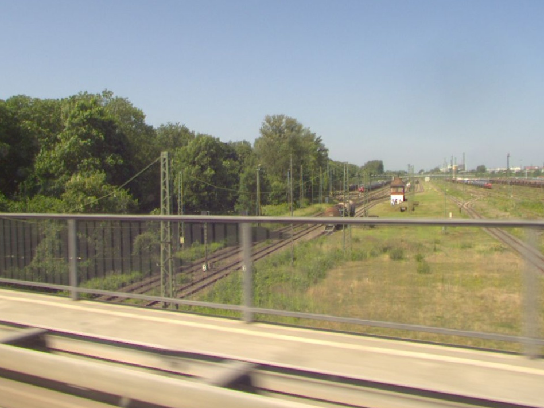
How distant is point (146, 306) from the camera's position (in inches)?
1761

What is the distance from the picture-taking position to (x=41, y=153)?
73785 millimetres

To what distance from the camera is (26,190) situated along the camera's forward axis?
237 feet

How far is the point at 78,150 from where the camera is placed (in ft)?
235

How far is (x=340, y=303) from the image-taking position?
146 ft

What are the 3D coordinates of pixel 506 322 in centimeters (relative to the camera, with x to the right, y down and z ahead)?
(1506, 738, 3867)

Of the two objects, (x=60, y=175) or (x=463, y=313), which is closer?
(x=463, y=313)

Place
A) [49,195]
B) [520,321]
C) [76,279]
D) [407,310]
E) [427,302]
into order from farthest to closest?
[49,195]
[427,302]
[407,310]
[520,321]
[76,279]

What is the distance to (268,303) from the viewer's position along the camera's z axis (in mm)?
41073

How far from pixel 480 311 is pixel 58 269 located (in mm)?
39494

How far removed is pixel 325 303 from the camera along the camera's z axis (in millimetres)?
44640

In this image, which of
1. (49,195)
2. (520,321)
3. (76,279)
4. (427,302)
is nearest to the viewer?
(76,279)

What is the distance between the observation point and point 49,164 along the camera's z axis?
72.9 metres

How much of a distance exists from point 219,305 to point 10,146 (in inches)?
1834

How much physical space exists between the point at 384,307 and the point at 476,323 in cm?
667

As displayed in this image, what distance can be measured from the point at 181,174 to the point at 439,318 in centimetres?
4254

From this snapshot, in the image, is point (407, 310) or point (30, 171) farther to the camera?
point (30, 171)

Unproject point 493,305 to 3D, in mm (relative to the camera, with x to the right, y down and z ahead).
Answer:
(16181, 7204, 43870)

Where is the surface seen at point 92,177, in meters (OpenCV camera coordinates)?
(-19.06, -2.71, 58.11)

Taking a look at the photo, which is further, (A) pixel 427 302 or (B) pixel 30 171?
(B) pixel 30 171

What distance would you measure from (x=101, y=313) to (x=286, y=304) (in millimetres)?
14161

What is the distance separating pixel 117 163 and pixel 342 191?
102 ft

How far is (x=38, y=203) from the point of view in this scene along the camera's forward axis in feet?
219
